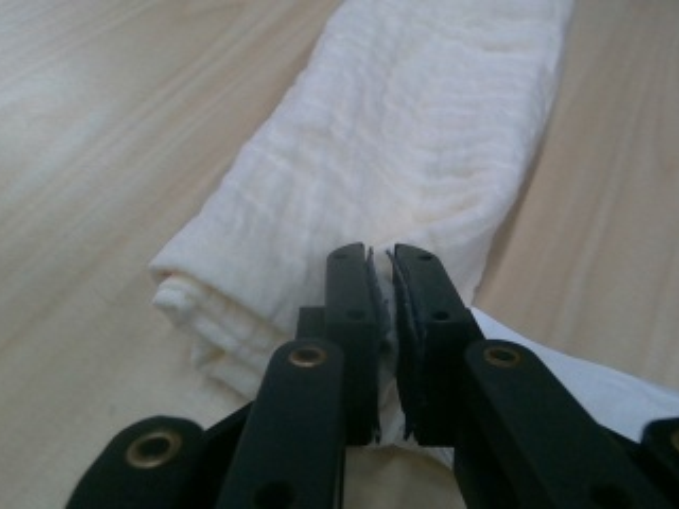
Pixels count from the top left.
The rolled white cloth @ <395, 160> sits 13.2 cm from the camera.
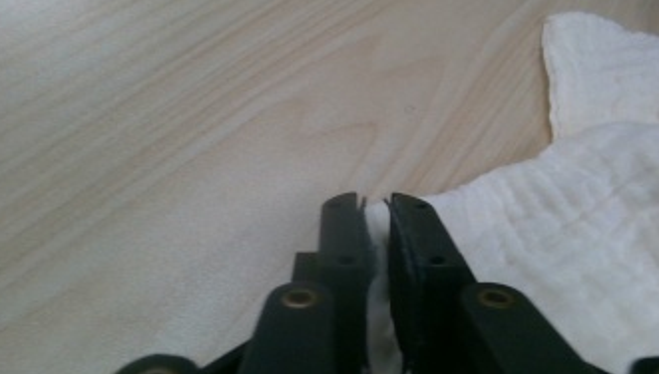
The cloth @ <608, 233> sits 11.1 cm from the camera.
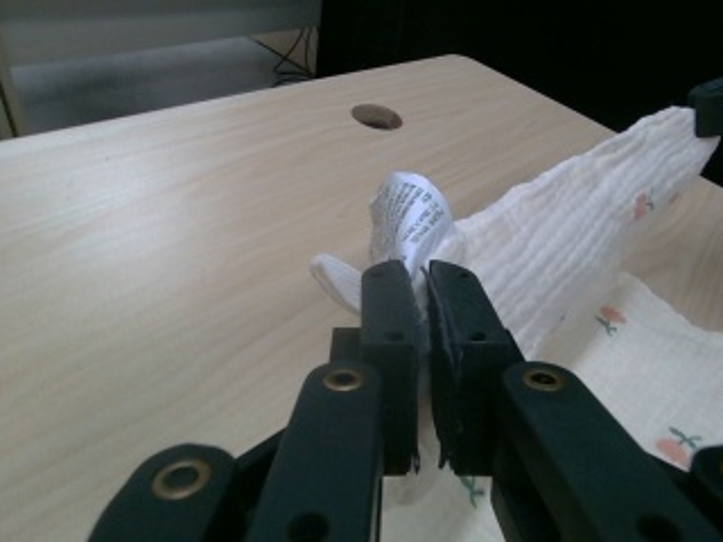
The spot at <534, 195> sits 19.7 cm from the camera.
